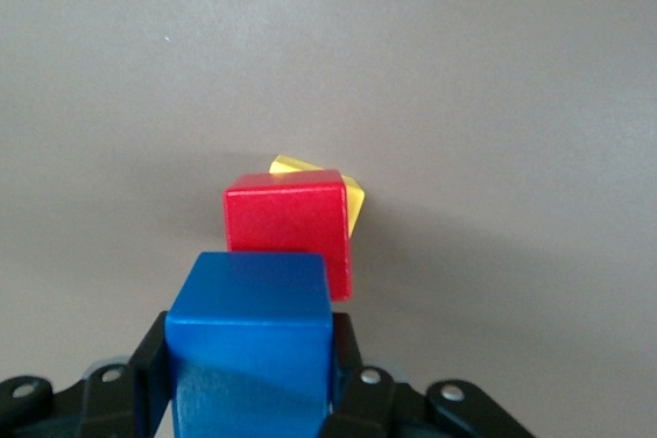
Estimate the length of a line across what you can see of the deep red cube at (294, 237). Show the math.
Physical span ≈ 4.9 cm
Endpoints: (227, 241), (347, 234)
Span in the image = √((347 − 227)² + (241 − 234)²) = 120 px
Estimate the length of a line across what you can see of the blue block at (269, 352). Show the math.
Physical span ≈ 4.7 cm
Endpoints: (170, 352), (330, 352)
Span in the image = 330 − 170 = 160 px
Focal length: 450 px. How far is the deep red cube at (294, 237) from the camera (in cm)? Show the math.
Distance = focal length × physical span / span in the image = 450 × 4.9 / 120 = 18.4 cm
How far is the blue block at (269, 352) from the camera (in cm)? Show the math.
Distance = focal length × physical span / span in the image = 450 × 4.7 / 160 = 13.2 cm
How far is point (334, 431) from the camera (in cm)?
8.9
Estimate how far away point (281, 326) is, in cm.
13.4
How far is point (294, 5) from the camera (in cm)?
26.4
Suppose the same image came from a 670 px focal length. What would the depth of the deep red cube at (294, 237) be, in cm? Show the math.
Distance = focal length × physical span / span in the image = 670 × 4.9 / 120 = 27.4 cm
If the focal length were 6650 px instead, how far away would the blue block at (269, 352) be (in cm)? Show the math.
Distance = focal length × physical span / span in the image = 6650 × 4.7 / 160 = 195.3 cm
